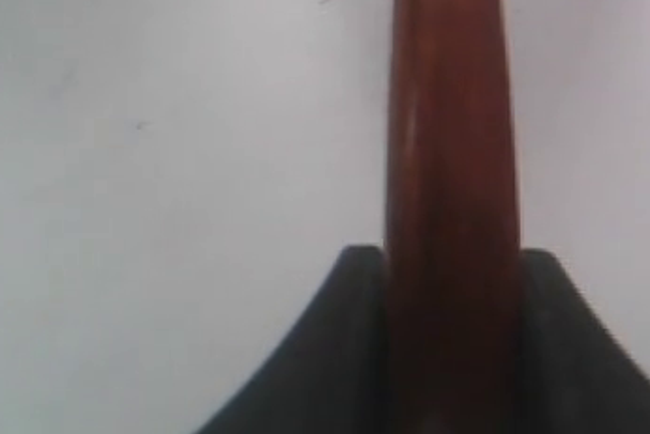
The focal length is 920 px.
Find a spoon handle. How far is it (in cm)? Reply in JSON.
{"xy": [451, 241], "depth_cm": 10.4}
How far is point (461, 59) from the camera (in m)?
0.106
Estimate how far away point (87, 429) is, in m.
0.288
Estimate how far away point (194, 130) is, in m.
0.283
